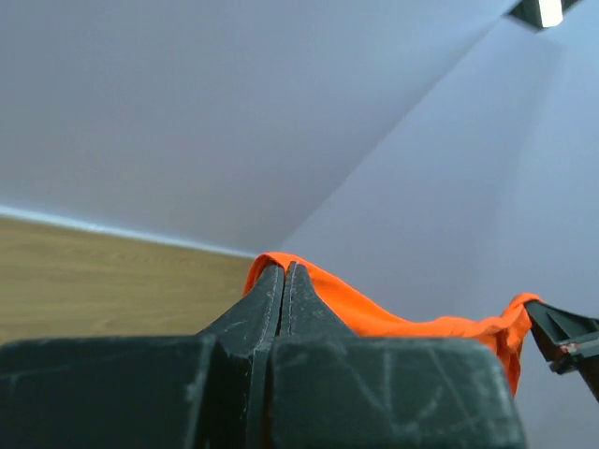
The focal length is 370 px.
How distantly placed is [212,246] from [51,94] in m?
0.56

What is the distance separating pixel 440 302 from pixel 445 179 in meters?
0.31

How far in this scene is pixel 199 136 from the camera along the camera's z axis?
0.75 meters

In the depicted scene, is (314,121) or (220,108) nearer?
(220,108)

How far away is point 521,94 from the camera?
2.808 ft

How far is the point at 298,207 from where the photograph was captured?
109.2 centimetres

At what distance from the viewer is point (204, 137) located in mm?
757

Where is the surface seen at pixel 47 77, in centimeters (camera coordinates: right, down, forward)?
(-38.8, -23.2, 55.1)

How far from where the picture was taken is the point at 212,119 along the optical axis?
73.2 centimetres

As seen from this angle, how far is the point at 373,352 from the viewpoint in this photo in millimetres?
34

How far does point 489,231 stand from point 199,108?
2.284 feet

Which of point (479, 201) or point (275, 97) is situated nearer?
point (275, 97)

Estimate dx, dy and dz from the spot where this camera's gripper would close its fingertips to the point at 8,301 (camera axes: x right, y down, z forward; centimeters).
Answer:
(-43.8, 9.3, 39.8)

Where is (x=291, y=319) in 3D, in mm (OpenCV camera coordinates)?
(-3, 21, 87)

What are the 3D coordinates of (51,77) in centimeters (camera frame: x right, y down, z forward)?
(-38.2, -23.3, 55.4)

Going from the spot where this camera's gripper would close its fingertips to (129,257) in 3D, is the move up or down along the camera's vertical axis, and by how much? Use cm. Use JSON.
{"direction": "down", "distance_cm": 4.2}

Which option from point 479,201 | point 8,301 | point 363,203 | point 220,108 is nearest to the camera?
point 8,301

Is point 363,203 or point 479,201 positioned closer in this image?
point 479,201

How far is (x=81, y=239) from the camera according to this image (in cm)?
70.8

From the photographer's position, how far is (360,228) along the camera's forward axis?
1055mm

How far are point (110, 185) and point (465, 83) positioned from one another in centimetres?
88.4

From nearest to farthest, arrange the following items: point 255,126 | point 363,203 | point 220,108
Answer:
point 220,108 < point 255,126 < point 363,203

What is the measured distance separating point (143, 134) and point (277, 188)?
0.38 meters

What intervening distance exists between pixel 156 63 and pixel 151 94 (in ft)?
0.20

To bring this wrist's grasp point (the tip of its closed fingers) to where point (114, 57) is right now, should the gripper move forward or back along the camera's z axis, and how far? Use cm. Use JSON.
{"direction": "forward", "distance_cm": 41.9}

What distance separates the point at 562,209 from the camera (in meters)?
0.78

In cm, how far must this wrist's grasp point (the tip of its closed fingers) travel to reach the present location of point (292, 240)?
106.3
